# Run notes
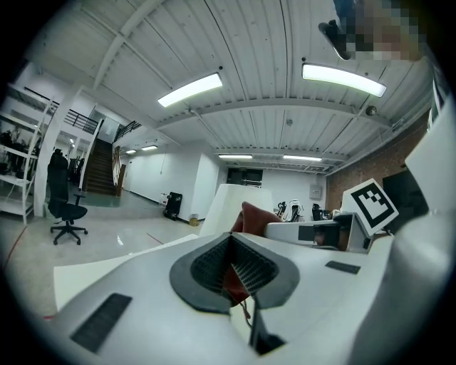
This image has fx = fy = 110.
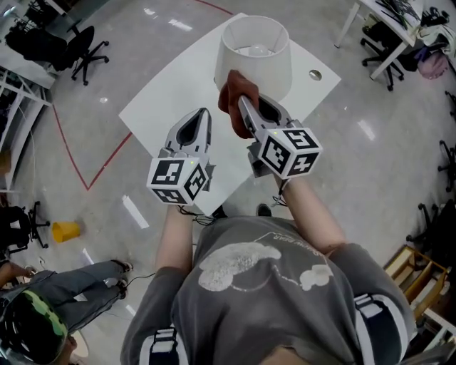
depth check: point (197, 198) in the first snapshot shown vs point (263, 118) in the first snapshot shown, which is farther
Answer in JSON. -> {"estimate": "point (197, 198) in the first snapshot shown"}
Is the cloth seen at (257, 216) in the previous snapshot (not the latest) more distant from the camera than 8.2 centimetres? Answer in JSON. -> {"estimate": true}
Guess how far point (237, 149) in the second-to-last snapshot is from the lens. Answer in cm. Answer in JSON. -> {"estimate_cm": 382}
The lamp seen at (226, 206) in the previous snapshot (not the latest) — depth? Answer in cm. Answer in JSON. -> {"estimate_cm": 22}
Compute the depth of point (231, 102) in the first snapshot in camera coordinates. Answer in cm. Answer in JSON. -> {"estimate_cm": 185}
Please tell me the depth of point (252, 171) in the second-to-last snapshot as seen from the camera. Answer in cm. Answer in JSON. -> {"estimate_cm": 506}
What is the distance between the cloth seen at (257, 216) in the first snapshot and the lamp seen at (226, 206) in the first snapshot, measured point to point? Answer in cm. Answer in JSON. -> {"estimate_cm": 7}
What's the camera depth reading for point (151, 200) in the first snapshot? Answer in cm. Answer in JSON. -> {"estimate_cm": 382}
